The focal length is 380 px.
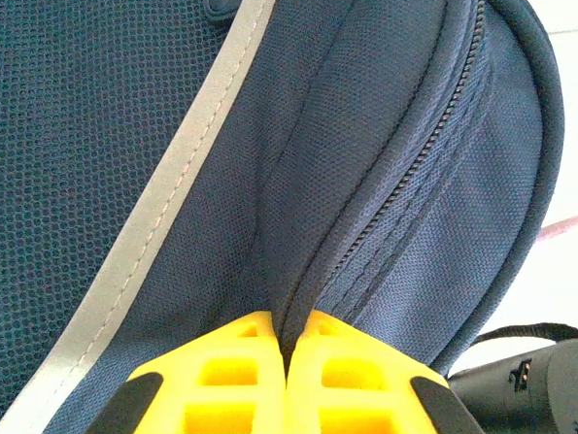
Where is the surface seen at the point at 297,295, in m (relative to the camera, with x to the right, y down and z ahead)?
(0.002, 0.017, 0.080)

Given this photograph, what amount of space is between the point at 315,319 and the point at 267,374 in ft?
0.075

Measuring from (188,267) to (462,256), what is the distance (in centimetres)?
7.8

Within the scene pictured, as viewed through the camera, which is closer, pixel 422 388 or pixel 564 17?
pixel 422 388

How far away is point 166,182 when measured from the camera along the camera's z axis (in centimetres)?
11.3

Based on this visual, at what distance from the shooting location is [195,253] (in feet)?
0.369

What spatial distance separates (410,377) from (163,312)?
76 millimetres

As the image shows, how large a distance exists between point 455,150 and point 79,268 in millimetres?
114

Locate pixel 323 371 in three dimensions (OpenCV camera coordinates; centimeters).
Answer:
(0.7, 3.0, 7.2)

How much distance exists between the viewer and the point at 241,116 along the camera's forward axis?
11.0 centimetres

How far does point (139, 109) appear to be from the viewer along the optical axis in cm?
12.4

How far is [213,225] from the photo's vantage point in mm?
112

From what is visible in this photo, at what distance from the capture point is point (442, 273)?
105 mm

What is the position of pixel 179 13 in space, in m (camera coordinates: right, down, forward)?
(-0.039, -0.073, 0.134)

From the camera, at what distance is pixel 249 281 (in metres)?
0.109

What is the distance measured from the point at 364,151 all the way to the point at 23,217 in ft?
0.359

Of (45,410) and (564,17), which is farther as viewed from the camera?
(564,17)

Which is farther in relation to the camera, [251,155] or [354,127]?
[251,155]

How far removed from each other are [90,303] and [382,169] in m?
0.094

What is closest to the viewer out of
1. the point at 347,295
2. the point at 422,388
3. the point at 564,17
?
the point at 422,388

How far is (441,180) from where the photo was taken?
0.092 m

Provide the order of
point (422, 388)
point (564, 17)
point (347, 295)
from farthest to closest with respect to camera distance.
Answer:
point (564, 17) → point (347, 295) → point (422, 388)

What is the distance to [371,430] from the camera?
6.1cm
